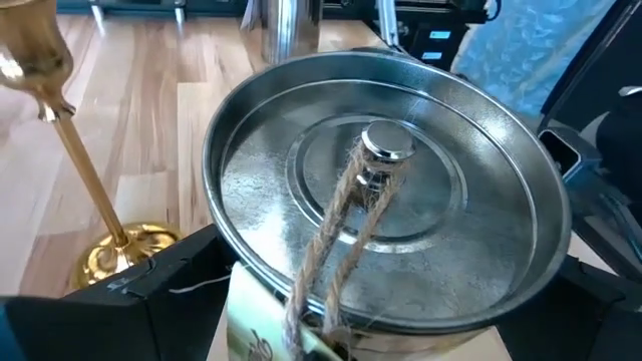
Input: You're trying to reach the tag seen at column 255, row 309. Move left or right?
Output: Left.
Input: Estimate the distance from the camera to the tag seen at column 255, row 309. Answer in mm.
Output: ~72 mm.
